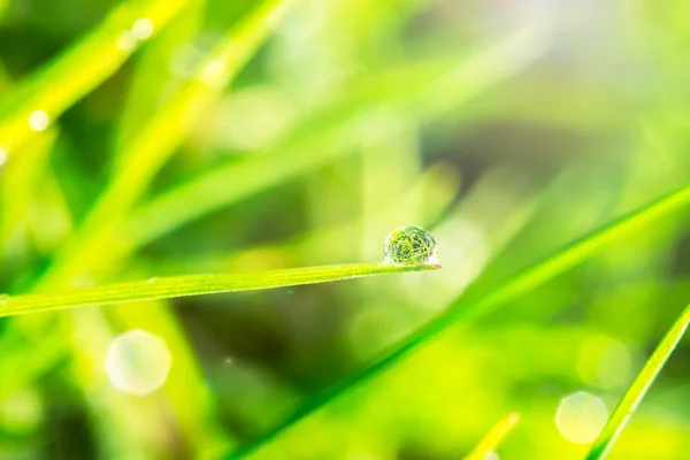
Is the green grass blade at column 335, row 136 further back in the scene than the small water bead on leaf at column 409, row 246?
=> yes
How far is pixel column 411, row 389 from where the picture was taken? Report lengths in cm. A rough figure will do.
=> 8cm
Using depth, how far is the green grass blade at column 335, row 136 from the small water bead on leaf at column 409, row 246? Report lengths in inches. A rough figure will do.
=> 1in
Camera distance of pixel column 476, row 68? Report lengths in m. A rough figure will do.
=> 0.09m
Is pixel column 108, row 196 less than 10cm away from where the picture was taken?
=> yes
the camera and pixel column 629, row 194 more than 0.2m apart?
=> no
